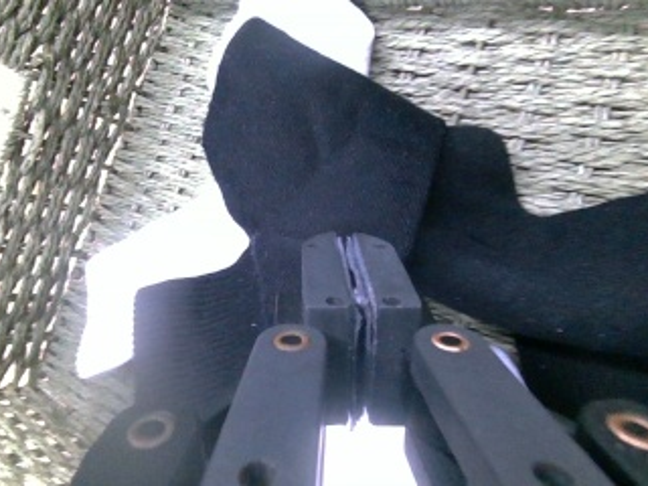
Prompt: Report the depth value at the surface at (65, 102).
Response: 21.9 centimeters

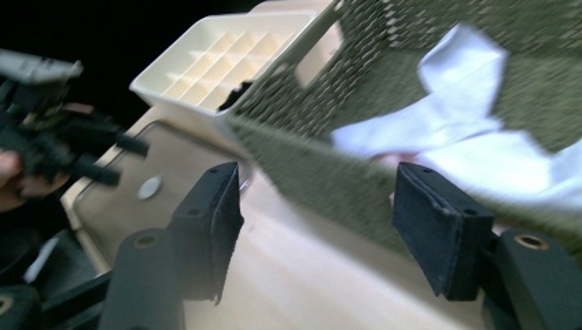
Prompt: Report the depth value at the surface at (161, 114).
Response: 55.7 centimeters

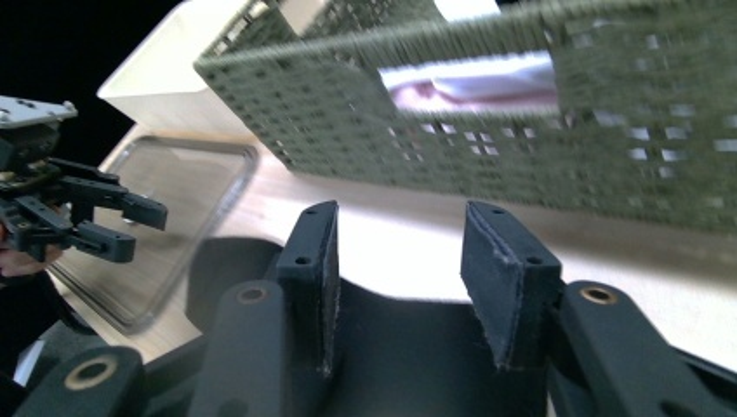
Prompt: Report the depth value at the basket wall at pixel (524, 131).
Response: 17.0 centimeters

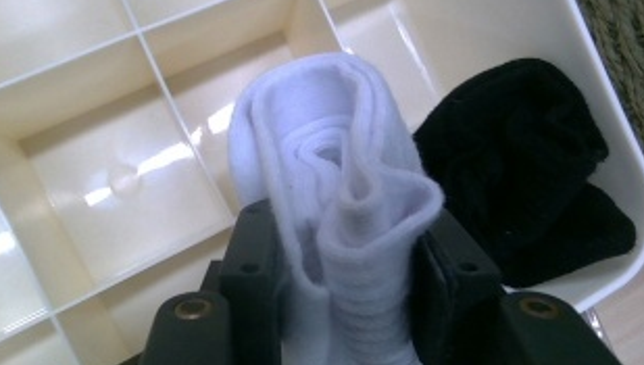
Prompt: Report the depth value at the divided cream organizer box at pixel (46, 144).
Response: 16.5 centimeters

